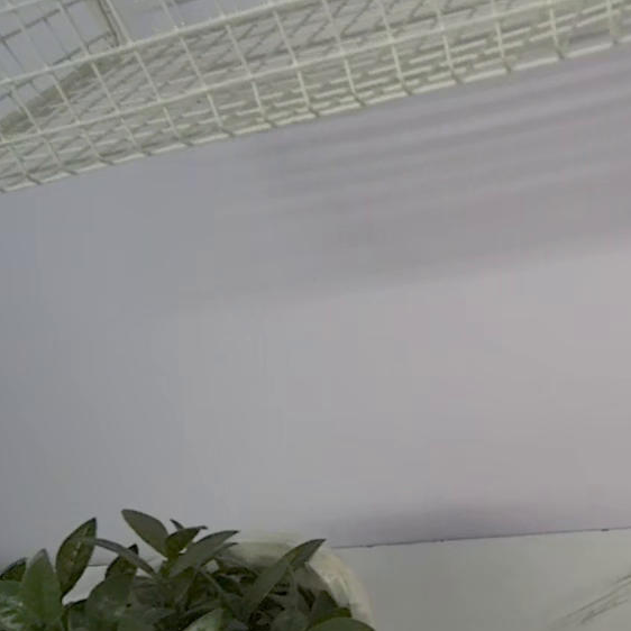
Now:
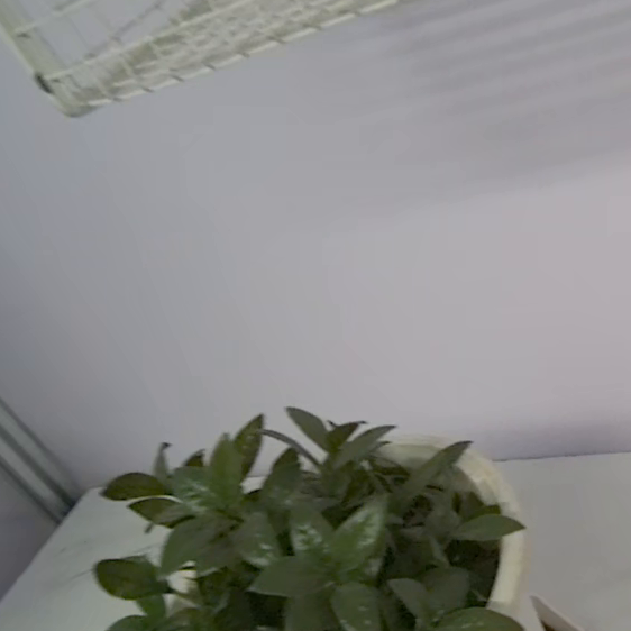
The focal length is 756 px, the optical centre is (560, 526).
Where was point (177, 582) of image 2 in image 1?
out of view
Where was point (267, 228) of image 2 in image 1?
[117, 315]
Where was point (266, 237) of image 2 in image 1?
[115, 324]
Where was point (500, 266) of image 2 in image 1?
[361, 359]
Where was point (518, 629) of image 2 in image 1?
out of view
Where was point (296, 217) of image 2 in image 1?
[148, 305]
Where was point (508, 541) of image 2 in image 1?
out of view
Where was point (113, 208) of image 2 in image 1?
out of view
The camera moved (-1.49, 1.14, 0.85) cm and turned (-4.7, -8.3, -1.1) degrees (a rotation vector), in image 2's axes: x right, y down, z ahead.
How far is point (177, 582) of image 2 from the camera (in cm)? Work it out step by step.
Same point in image 1: out of view, so can't triangulate
Depth ≈ 27.3 cm
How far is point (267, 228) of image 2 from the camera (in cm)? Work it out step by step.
Same point in image 1: (117, 315)
Lens distortion: small, but non-square pixels can throw off triangulation
Depth ≈ 47.0 cm
